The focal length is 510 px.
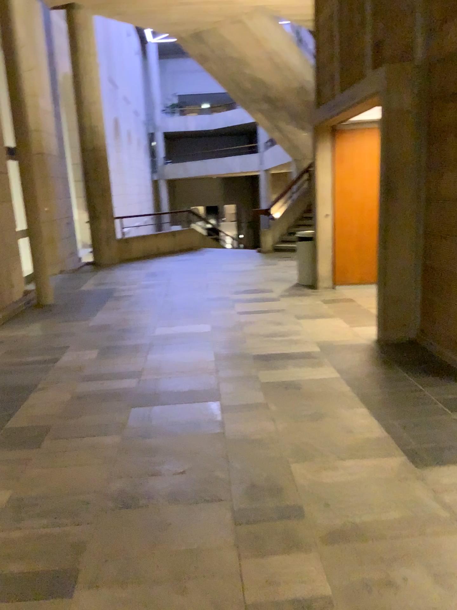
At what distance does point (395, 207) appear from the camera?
4.25 metres

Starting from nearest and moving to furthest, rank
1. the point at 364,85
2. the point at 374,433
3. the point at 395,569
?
the point at 395,569, the point at 374,433, the point at 364,85

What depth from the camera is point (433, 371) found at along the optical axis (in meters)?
3.65

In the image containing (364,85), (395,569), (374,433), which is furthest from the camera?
(364,85)

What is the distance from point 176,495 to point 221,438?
561mm

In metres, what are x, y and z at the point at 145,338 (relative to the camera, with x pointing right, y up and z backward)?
(-0.77, -0.38, -4.77)

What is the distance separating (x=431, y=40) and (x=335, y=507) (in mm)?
3356

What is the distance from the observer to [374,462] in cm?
251

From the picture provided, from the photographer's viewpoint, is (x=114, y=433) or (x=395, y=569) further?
(x=114, y=433)

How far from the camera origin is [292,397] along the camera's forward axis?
3.31m

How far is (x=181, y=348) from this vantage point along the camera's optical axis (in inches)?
176

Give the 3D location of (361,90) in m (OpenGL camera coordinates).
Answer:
(1.13, 1.75, -4.27)

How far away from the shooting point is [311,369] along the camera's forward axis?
3.81 meters

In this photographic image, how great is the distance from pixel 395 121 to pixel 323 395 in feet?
7.69

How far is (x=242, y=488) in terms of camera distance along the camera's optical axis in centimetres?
235

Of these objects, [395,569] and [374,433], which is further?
[374,433]

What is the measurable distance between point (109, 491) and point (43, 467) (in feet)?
1.56

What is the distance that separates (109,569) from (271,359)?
2374mm

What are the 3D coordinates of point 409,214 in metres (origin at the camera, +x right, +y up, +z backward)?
(1.51, 0.69, -4.20)

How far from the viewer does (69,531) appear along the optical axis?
211cm

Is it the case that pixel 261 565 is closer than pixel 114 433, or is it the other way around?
pixel 261 565

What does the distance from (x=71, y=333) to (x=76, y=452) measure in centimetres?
239

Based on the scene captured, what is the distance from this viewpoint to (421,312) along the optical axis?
13.8 feet
